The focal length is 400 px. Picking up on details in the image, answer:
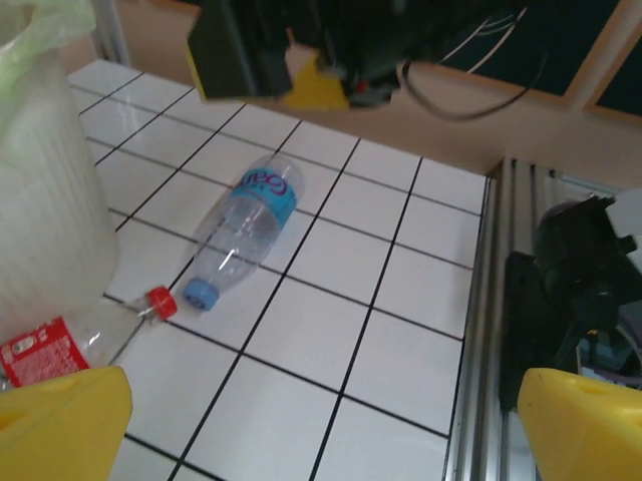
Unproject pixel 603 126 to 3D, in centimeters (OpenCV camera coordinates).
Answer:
(40.2, -16.4, 55.5)

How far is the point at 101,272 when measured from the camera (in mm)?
386

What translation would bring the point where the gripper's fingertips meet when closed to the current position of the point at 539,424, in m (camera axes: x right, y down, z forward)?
(0.047, 0.006, -0.008)

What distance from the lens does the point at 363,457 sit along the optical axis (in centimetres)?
32.3

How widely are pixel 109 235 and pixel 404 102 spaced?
1.546 feet

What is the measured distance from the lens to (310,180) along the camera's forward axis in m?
0.545

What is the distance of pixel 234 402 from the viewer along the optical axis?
0.342 metres

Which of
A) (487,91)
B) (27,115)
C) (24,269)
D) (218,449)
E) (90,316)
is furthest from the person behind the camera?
(487,91)

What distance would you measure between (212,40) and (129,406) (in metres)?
0.189

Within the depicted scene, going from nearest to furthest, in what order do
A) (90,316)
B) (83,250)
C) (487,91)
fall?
1. (83,250)
2. (90,316)
3. (487,91)

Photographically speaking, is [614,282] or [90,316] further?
[90,316]

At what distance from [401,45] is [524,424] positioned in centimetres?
19.7

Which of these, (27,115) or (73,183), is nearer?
(27,115)

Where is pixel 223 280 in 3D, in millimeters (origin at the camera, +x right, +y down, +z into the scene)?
(-95, 37, 393)

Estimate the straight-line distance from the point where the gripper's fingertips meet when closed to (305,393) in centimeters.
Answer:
27.8

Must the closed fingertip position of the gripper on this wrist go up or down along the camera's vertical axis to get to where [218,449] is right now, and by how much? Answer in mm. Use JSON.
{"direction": "down", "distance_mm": 132}

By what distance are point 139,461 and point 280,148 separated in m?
0.425

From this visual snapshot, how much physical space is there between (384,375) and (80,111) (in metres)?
0.577

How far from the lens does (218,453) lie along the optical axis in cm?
31.4

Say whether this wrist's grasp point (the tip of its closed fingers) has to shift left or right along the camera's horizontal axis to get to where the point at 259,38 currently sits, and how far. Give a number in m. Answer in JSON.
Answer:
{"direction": "left", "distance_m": 0.032}

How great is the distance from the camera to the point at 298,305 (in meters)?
0.413

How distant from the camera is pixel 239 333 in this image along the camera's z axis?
385 millimetres

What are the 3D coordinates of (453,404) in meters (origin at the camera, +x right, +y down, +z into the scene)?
(0.124, 0.148, 0.361)

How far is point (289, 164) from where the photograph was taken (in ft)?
1.486

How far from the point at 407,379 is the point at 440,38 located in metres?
0.287

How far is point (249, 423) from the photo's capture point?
1.087 ft

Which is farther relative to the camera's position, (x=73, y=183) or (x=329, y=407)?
(x=329, y=407)
